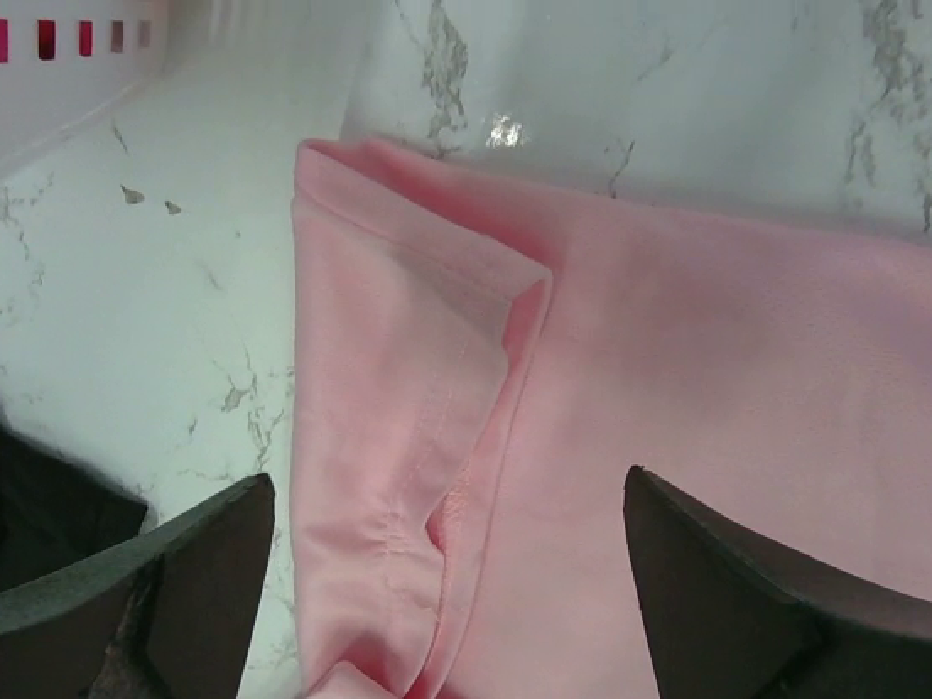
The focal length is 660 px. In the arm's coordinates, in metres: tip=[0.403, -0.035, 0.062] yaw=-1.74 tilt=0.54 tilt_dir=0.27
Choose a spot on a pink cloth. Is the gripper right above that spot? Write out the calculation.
Pink cloth: pixel (514, 341)
Where the gripper would land: (489, 408)
Offset right in the picture ≈ 0.006 m
Offset up in the picture ≈ 0.021 m
Picture right, in the arm's axes = (cos(yaw), sin(yaw)) = (cos(-1.74), sin(-1.74)) = (-0.168, -0.986)
Picture up, in the arm's axes = (-sin(yaw), cos(yaw)) = (0.986, -0.168)
Move = offset right · picture right + offset up · picture up = 0.006 · (-0.168, -0.986) + 0.021 · (0.986, -0.168) = (0.020, -0.009) m
New position = tip + move = (0.403, -0.035) + (0.020, -0.009) = (0.423, -0.044) m
Length of the move = √(0.020² + (-0.009)²) = 0.022 m
Lined up (within 0.02 m)? 0.022 ≥ 0.02, so no
